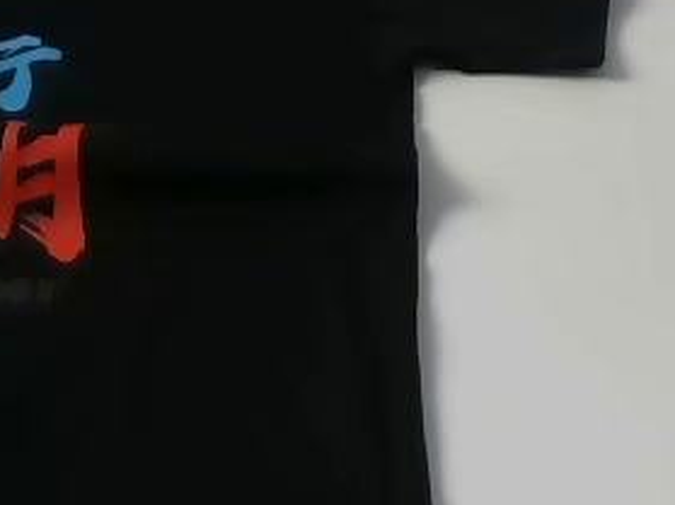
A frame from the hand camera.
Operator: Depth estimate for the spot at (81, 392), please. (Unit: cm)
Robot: Close to 44.0 centimeters.
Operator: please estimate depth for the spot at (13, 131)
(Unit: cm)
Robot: That's 50.0 centimeters.
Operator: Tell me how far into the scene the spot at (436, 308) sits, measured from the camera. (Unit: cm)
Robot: Roughly 46.3 centimeters from the viewpoint.
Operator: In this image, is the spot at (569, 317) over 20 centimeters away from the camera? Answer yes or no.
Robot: Yes
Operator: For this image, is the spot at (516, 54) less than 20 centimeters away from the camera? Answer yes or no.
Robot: No
